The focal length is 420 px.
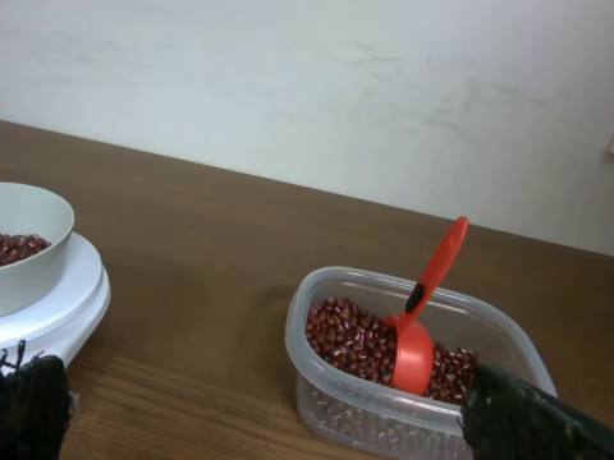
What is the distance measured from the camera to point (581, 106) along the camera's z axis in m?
0.56

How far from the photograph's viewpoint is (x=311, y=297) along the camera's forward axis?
29.2 centimetres

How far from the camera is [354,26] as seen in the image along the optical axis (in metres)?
0.54

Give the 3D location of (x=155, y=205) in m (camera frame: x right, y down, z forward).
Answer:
(-0.184, -0.030, 0.490)

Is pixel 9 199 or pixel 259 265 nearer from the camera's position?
pixel 9 199

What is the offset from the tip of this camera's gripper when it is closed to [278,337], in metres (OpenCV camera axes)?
(-0.016, 0.054, 0.246)

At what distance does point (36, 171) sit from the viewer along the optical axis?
0.50 meters

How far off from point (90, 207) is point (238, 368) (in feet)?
0.91

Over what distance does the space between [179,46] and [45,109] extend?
0.25 metres

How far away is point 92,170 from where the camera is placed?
53.5cm

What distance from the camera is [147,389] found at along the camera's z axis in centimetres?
27.3

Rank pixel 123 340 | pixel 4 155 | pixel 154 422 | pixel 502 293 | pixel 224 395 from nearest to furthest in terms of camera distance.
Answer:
pixel 154 422 < pixel 224 395 < pixel 123 340 < pixel 502 293 < pixel 4 155

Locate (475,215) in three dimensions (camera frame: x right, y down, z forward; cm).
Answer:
(25.1, -2.2, 64.5)

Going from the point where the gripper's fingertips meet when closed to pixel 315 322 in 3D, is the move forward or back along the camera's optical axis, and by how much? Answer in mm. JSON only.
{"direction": "forward", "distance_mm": 191}

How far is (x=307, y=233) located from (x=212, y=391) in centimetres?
25.4

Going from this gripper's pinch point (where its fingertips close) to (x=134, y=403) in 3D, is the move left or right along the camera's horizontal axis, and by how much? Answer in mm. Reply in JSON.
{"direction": "left", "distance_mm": 105}

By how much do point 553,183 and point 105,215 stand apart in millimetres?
596

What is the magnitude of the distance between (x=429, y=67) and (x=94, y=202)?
457 mm

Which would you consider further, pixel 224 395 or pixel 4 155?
pixel 4 155

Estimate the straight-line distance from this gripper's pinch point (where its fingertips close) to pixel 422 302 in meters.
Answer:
0.18

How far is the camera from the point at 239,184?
58.6cm

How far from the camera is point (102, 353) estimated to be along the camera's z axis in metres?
0.29

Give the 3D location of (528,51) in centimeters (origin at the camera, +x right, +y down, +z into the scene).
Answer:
(27.6, -22.4, 54.0)

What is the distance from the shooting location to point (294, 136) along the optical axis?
2.019 feet

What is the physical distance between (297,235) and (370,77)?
9.75 inches

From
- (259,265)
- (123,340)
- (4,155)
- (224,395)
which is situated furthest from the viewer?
(4,155)

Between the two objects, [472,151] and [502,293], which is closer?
[502,293]
